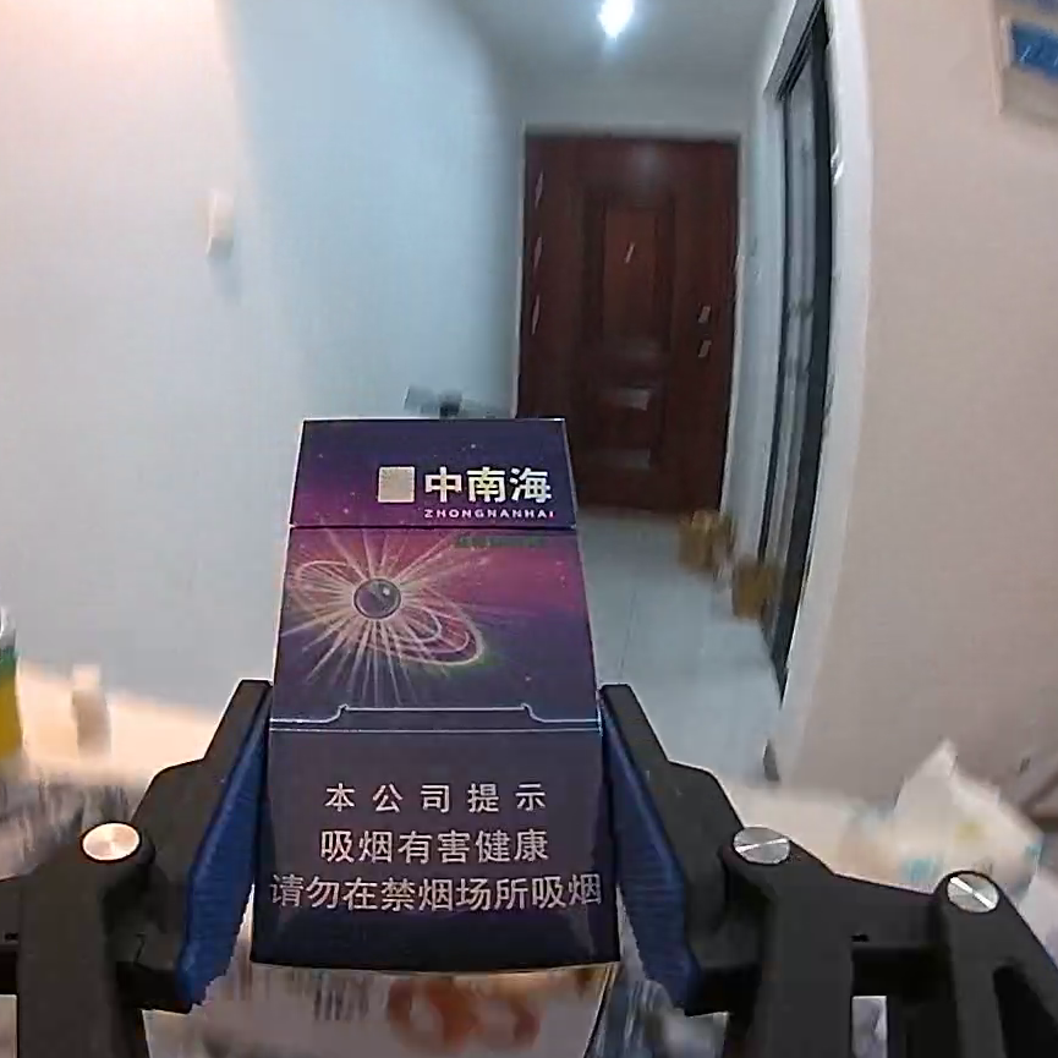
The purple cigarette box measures 1.8 inches across.
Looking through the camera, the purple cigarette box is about 4.1 inches away.
